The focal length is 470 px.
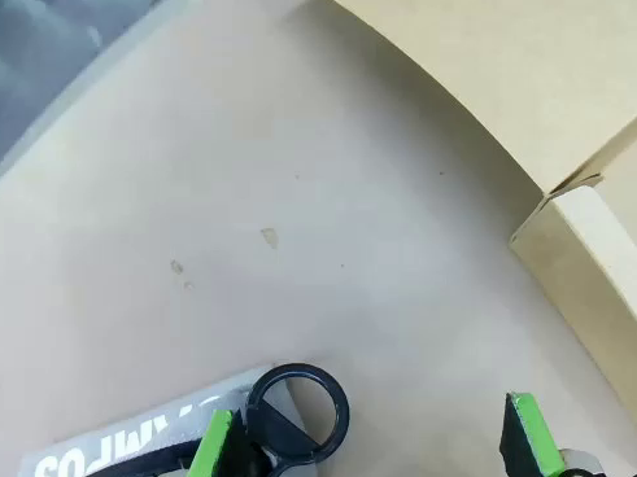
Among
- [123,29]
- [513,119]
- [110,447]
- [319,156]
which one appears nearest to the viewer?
[513,119]

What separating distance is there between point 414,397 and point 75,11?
195.8 centimetres

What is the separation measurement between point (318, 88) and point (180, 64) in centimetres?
10.6

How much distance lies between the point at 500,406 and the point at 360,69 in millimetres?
209

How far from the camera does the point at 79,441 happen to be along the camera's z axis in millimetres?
232

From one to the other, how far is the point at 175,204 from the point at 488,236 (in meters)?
0.185

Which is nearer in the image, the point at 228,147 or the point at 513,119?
the point at 513,119

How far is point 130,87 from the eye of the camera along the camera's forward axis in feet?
1.031

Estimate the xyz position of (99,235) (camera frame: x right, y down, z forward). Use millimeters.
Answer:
(-147, -4, 293)

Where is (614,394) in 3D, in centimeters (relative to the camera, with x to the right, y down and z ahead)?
(15.7, 8.1, 20.4)

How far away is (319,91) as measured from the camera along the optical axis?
0.277 meters

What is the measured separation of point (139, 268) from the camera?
28.0 centimetres

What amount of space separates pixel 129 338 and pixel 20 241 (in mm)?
134

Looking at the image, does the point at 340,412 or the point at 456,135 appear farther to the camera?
the point at 456,135

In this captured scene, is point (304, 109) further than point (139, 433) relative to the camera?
Yes

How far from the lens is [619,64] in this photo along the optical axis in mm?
156

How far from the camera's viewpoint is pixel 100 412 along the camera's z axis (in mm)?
268

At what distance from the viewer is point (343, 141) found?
10.50 inches

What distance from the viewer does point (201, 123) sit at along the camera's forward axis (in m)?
0.291

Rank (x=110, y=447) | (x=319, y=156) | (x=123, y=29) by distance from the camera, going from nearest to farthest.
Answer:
(x=110, y=447), (x=319, y=156), (x=123, y=29)

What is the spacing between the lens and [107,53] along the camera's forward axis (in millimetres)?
1463

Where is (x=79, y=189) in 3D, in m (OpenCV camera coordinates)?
(-0.170, -0.037, 0.306)

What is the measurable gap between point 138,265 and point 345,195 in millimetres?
136
